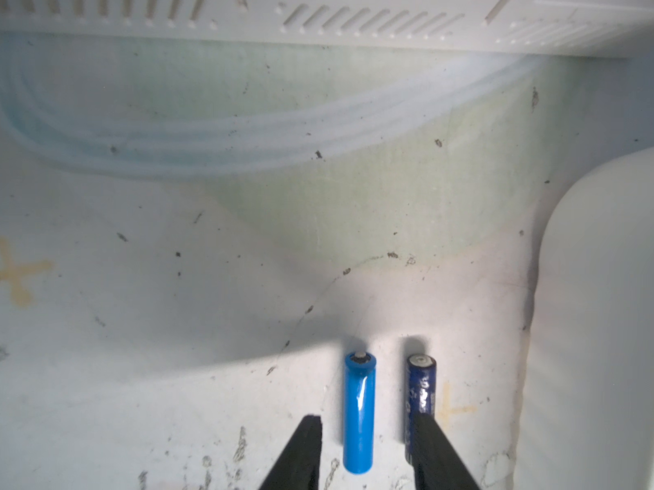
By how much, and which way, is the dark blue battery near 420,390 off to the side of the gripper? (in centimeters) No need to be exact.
Roughly 2 cm to the right for the dark blue battery near 420,390.
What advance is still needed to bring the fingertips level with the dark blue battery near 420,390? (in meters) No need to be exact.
Around 0.02 m to go.
